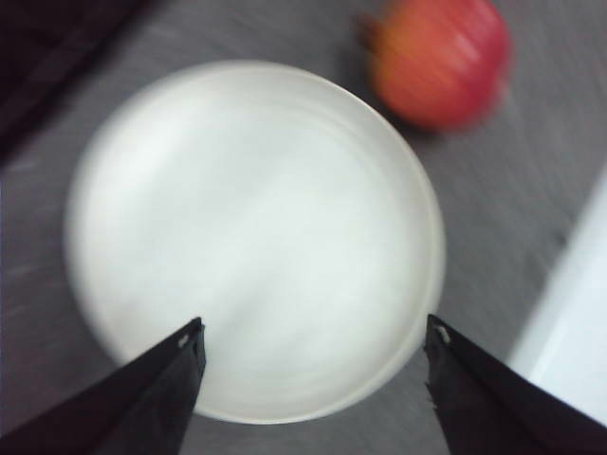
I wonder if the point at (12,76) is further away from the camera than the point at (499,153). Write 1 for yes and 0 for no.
0
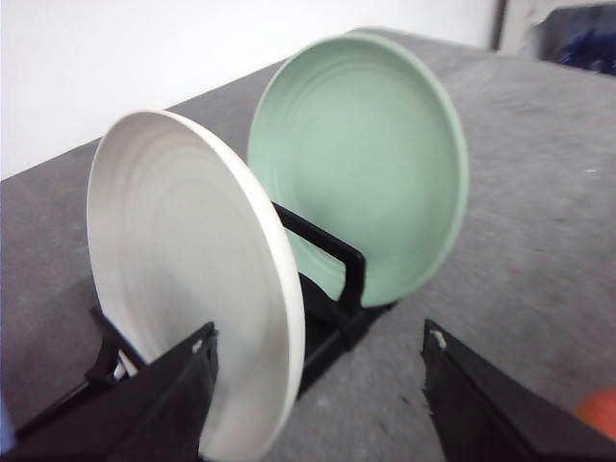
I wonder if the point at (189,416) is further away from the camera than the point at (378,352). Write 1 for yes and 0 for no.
0
